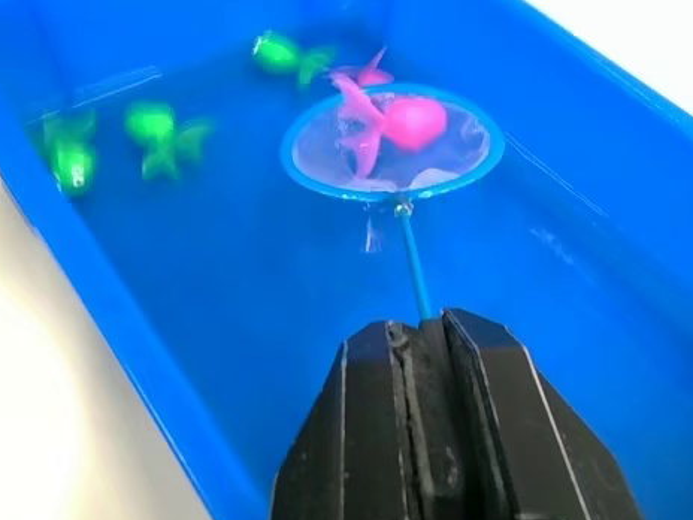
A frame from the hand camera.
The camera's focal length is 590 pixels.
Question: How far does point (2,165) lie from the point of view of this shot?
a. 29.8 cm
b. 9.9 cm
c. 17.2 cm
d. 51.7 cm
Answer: c.

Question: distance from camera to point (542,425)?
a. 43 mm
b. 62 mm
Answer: b.

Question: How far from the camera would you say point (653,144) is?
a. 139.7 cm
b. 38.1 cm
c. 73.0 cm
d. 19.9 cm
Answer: d.

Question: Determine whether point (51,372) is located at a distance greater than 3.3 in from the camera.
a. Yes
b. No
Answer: a.

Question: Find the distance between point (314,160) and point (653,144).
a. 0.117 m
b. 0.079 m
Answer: a.

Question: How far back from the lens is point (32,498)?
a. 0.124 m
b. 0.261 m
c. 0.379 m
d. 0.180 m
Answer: d.

